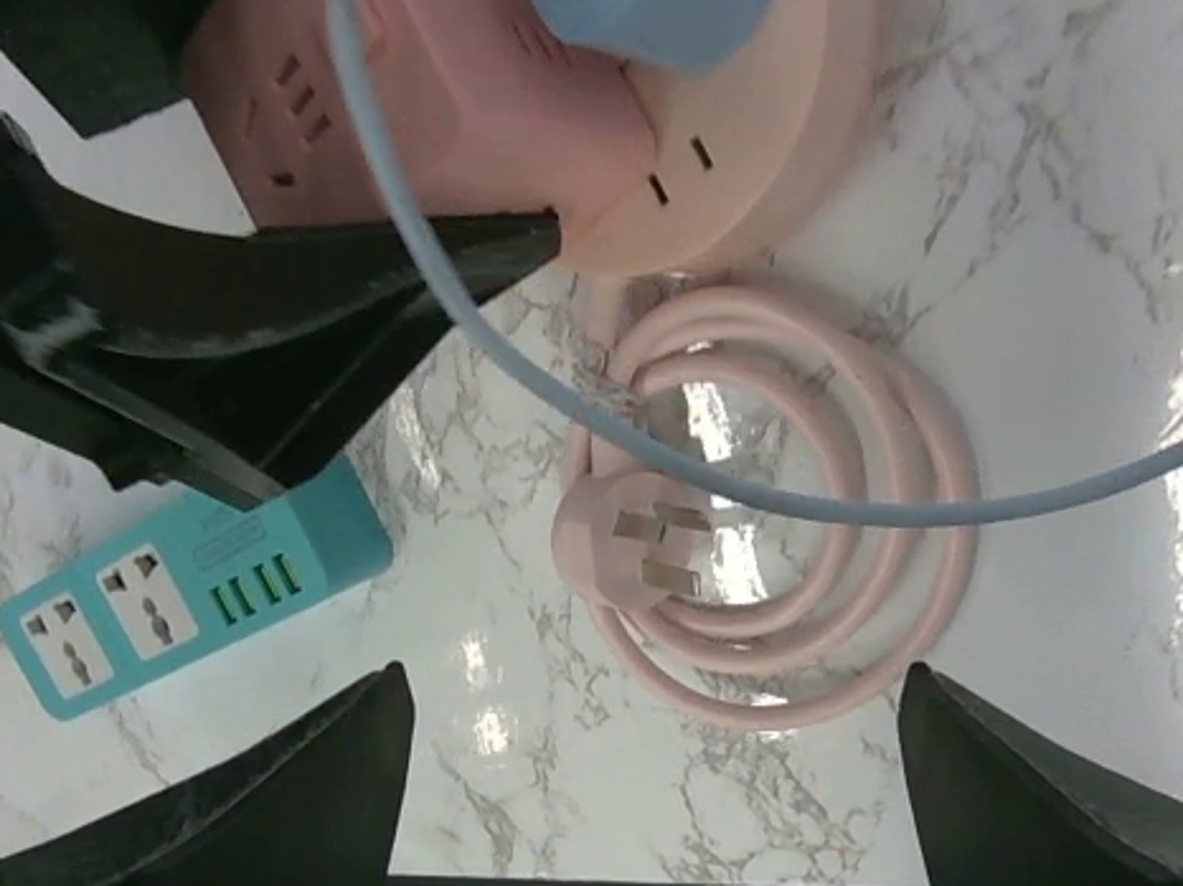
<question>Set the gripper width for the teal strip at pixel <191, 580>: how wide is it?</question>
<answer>4.9 cm</answer>
